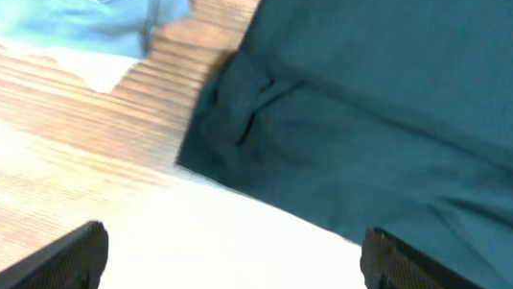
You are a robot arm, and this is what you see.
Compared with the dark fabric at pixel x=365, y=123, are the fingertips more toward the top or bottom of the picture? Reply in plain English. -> The fingertips are closer to the bottom edge than the dark fabric at pixel x=365, y=123.
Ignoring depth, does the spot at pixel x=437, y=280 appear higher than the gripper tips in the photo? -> No.
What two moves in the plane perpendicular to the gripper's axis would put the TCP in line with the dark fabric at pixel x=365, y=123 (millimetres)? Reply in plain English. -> Move the gripper 96 mm to the right and 25 mm down.
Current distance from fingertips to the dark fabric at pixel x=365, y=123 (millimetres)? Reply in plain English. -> I'd put it at 168 mm.
